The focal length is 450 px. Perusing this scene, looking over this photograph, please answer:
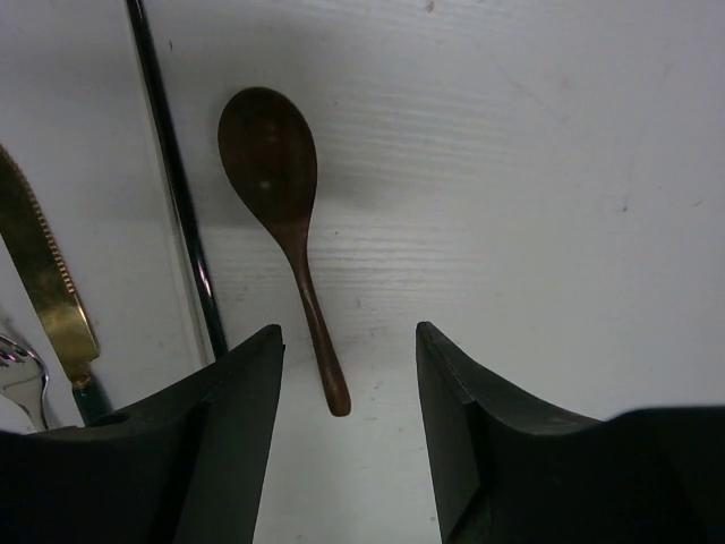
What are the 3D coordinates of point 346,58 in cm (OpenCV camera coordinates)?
(-0.6, -7.5, 15.4)

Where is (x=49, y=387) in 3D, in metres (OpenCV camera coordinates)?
(-0.145, 0.052, 0.204)

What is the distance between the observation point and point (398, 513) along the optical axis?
0.295 meters

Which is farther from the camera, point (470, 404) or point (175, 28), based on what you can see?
point (175, 28)

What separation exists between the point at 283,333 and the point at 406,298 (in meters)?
0.059

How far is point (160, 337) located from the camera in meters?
0.199

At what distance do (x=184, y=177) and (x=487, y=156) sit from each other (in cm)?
11.8

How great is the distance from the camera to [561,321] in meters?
0.230

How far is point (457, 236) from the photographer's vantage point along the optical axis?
0.644 feet

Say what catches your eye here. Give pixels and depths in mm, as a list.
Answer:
- brown spoon (270,147): 152 mm

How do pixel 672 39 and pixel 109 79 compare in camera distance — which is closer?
pixel 109 79

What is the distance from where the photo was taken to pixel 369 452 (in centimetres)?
26.0

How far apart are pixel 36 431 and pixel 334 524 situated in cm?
18.2

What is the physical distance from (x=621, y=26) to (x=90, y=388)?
0.867ft

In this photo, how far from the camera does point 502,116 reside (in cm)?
17.3

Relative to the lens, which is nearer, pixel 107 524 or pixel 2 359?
pixel 107 524

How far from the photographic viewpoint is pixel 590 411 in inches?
10.68

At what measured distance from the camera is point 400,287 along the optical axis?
0.205m
